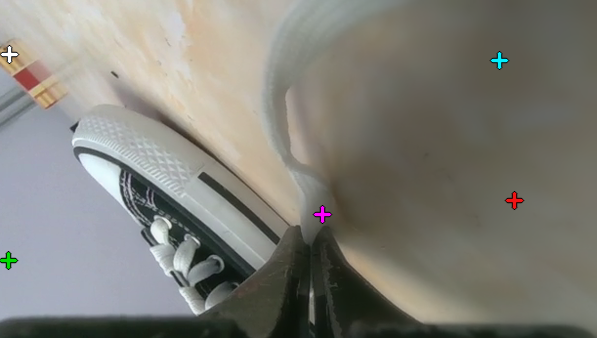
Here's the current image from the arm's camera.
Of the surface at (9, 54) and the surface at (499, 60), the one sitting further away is the surface at (9, 54).
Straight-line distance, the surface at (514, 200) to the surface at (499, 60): 0.026m.
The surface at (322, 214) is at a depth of 0.124m.
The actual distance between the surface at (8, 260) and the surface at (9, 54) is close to 0.320m.
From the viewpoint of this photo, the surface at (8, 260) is 0.677m away.
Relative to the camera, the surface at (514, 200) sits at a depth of 0.064m.
